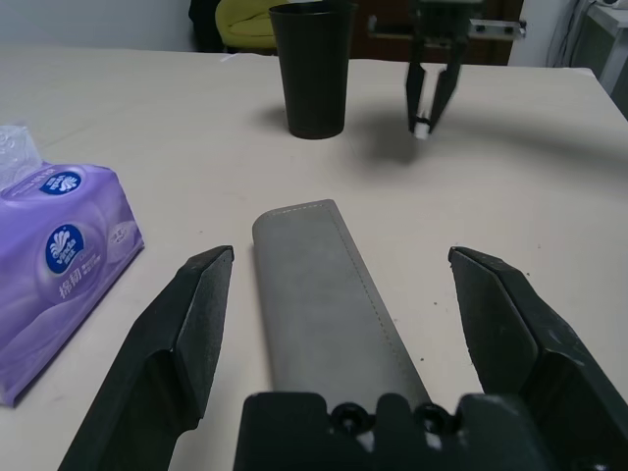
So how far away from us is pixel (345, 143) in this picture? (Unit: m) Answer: Somewhere near 0.392 m.
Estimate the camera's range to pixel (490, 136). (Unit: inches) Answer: 15.3 in or so.
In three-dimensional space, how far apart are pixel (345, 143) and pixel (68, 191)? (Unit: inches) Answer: ~10.2 in
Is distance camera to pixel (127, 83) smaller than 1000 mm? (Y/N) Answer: Y
